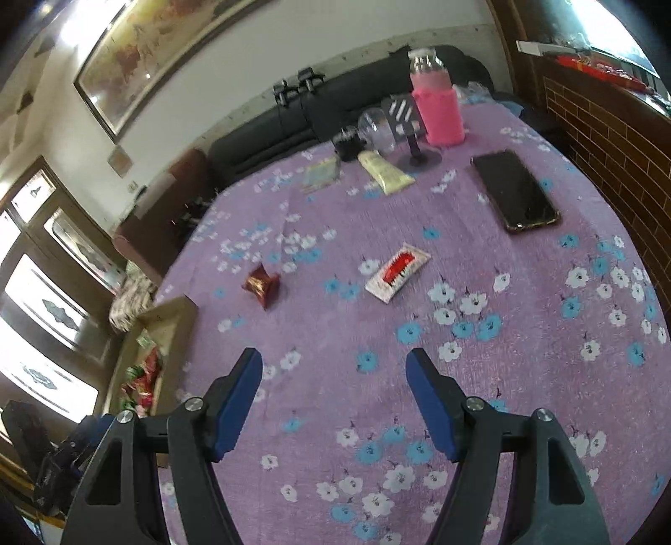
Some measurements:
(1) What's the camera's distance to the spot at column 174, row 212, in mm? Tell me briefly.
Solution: Estimated at 1327 millimetres.
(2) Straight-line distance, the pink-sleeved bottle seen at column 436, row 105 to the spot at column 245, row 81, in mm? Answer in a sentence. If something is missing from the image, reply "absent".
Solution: My estimate is 1522 millimetres.
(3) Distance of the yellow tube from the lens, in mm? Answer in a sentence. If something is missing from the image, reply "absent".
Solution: Its depth is about 371 millimetres.
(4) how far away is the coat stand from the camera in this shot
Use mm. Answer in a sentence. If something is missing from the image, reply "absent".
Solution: absent
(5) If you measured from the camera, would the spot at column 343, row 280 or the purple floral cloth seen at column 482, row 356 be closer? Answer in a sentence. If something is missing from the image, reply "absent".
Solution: The purple floral cloth seen at column 482, row 356 is closer to the camera.
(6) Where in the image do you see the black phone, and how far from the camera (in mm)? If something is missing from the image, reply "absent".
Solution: column 514, row 191, 240 millimetres
